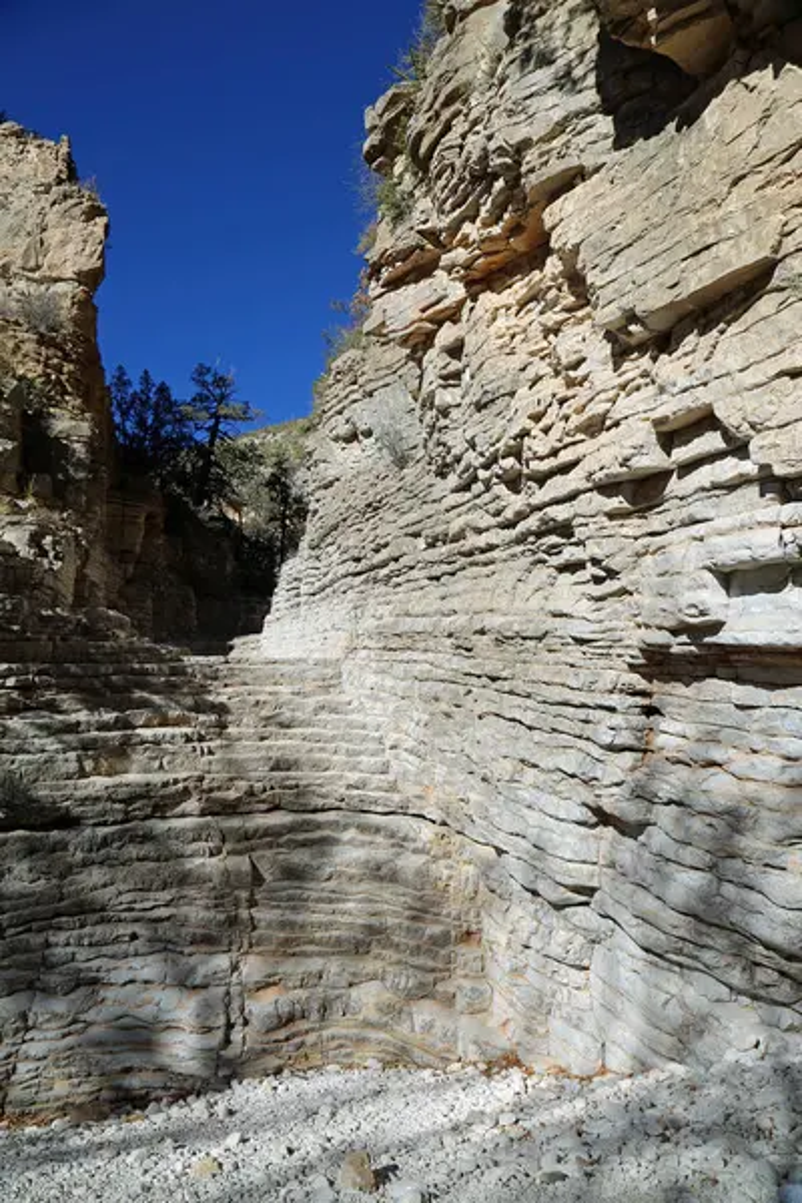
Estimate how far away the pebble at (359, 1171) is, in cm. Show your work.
Edges: (357, 1150), (357, 1191)
True size ≈ 17.6 cm
Size in the image = 1191 − 1150 = 41 px
Focal length ≈ 700 px
Distance from the camera = focal length × true size / size in the image = 700 × 17.6 / 41 = 300.5 cm
